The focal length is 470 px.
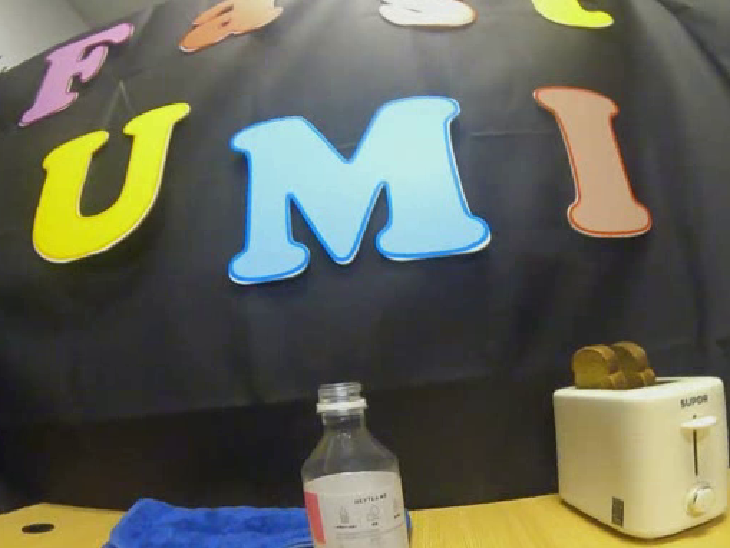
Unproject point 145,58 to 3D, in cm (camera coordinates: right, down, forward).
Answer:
(-49.6, -59.2, 85.8)

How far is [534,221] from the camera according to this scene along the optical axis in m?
0.614

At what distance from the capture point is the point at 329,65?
0.760 m

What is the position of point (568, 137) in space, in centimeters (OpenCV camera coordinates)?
(31.2, -26.3, 65.6)

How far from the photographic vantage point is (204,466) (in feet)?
1.867

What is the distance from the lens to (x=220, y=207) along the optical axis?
0.683 m

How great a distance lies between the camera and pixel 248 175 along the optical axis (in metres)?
0.694

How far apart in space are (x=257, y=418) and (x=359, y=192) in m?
0.382

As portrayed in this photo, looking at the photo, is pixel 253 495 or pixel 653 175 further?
pixel 653 175

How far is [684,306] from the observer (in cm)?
55.0

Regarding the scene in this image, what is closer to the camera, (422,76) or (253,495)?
(253,495)

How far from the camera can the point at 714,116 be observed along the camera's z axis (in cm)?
64.0

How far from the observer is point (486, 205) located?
0.629 meters

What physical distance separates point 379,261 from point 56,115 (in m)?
0.901

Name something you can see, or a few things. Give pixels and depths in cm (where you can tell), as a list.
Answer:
- white toaster [641, 456]: 31.1 cm
- clear water bottle [362, 542]

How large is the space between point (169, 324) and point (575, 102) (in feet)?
2.498

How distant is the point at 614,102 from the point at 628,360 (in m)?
0.545

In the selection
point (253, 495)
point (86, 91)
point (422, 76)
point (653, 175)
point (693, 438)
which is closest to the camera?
point (693, 438)
